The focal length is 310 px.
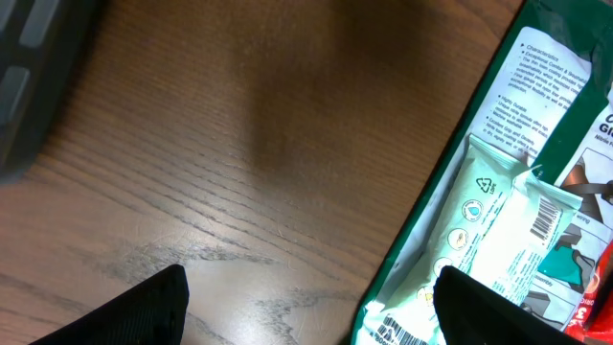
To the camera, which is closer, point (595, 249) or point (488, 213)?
point (488, 213)

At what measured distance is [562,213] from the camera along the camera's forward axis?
191 mm

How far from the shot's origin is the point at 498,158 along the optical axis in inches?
7.68

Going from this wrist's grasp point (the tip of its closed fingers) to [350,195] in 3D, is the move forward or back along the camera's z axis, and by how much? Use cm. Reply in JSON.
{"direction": "forward", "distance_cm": 10.9}

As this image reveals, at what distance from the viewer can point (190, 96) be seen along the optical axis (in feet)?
0.61

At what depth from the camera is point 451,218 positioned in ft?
0.61

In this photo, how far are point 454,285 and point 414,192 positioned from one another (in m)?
0.13

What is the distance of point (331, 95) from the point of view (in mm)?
195

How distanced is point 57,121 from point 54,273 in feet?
0.31

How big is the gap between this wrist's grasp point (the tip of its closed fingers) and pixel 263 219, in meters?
0.11

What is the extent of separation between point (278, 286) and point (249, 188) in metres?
0.07

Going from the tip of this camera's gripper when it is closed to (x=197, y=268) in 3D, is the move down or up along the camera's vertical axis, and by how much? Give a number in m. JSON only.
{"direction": "down", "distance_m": 0.028}

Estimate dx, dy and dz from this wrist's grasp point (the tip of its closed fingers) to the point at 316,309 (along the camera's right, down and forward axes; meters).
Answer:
(0.006, 0.059, 0.117)

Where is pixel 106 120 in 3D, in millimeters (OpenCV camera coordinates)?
(-120, -31, 183)

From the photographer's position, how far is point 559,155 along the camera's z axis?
7.87 inches

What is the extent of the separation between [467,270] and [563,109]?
120 millimetres

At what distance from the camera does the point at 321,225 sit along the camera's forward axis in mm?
205

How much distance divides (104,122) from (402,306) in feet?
0.69

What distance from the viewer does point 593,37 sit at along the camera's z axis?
0.643 ft

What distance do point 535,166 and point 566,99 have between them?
0.04 meters

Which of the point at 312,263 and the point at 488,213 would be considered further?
the point at 312,263

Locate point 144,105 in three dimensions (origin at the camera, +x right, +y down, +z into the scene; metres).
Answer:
(-0.098, -0.040, 0.184)

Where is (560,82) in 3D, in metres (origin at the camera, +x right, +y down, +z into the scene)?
(0.158, -0.057, 0.193)

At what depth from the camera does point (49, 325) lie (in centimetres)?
19.5
